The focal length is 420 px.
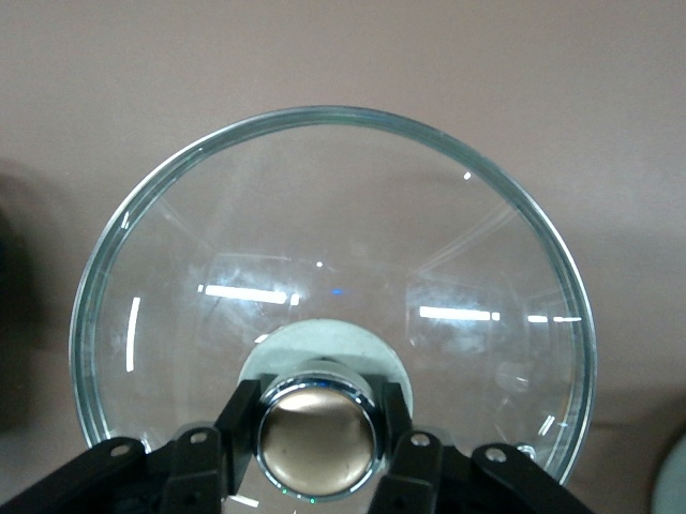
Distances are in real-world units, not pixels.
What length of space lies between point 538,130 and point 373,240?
181 millimetres

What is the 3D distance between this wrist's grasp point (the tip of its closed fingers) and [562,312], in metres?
0.12

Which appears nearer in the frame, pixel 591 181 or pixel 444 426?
pixel 444 426

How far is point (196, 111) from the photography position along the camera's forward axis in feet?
1.29

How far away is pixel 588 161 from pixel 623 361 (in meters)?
0.19

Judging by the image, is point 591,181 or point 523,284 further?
point 591,181

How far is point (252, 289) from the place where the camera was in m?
0.26

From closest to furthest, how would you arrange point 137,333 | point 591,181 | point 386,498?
point 386,498 → point 137,333 → point 591,181

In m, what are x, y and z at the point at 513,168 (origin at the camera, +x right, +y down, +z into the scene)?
(0.152, -0.084, 0.376)

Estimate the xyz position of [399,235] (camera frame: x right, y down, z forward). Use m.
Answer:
(0.045, -0.022, 0.351)

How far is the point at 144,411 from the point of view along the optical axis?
0.734 feet

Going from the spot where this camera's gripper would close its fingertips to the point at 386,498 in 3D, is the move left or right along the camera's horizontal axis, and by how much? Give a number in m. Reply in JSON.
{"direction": "right", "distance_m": 0.019}

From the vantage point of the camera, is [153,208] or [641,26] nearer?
[153,208]

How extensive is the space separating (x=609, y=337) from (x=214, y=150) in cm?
39.0

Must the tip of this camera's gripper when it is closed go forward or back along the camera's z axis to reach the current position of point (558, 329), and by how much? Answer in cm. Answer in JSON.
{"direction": "forward", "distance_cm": 2.5}

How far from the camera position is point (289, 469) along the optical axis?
135 mm

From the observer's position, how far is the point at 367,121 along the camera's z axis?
0.18 meters

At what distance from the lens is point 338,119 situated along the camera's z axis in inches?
7.10

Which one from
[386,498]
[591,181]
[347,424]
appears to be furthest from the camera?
[591,181]

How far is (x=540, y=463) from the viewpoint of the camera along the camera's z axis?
196 mm

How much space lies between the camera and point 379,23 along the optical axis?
1.205ft

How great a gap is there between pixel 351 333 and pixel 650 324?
36.4 centimetres

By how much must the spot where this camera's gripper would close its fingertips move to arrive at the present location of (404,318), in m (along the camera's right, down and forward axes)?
(0.057, -0.017, 0.166)

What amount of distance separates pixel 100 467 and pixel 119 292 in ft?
0.40

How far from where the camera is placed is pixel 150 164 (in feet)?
1.33

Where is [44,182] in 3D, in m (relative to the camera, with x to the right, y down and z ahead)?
(-0.306, -0.080, 0.417)

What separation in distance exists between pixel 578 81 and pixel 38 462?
2.238ft
